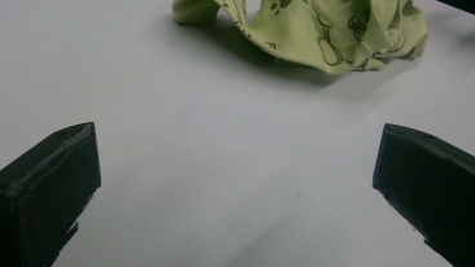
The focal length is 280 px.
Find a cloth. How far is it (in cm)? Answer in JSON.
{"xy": [318, 22], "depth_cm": 26.2}
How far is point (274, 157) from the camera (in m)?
0.20
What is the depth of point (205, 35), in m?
0.30
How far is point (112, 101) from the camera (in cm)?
20.7
